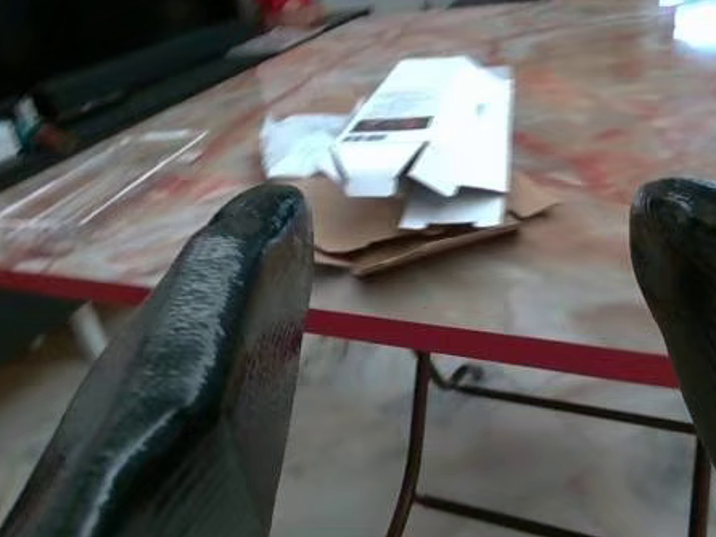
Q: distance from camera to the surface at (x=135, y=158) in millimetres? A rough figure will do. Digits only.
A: 622
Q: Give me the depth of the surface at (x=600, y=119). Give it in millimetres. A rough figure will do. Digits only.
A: 505
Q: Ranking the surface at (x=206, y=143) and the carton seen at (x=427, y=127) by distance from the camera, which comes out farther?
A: surface at (x=206, y=143)
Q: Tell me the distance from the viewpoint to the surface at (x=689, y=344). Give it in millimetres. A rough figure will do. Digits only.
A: 81
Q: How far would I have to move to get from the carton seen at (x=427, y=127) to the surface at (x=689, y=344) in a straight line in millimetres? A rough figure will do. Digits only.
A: 334
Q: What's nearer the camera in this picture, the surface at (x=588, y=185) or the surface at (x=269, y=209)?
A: surface at (x=269, y=209)
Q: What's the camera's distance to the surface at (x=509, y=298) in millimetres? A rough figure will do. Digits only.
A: 314
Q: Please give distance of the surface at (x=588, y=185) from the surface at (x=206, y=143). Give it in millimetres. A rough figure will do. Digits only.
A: 367
